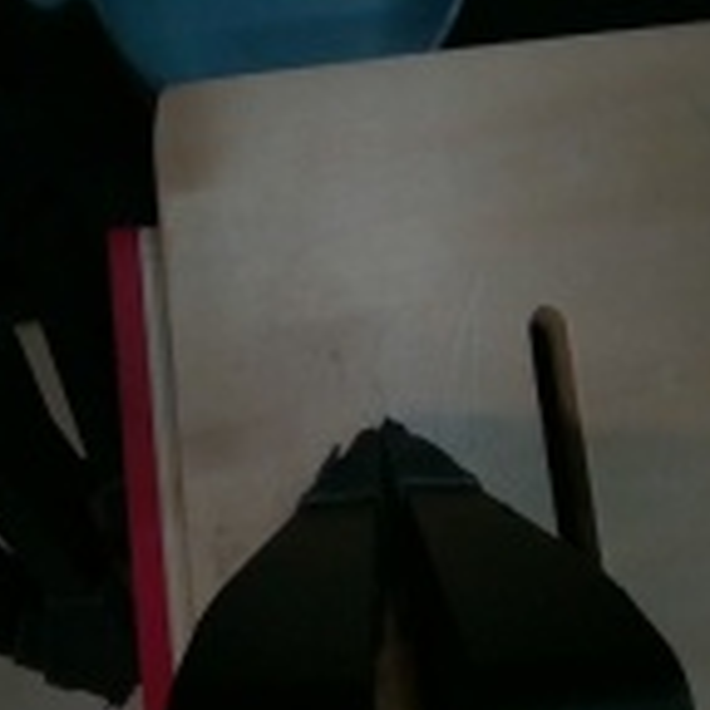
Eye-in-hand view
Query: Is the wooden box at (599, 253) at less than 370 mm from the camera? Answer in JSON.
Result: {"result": true}
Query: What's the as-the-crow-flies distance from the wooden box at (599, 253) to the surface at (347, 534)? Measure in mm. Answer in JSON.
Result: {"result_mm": 77}
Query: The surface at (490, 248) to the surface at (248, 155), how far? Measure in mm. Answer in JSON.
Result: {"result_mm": 48}
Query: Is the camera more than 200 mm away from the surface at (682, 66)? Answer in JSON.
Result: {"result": false}
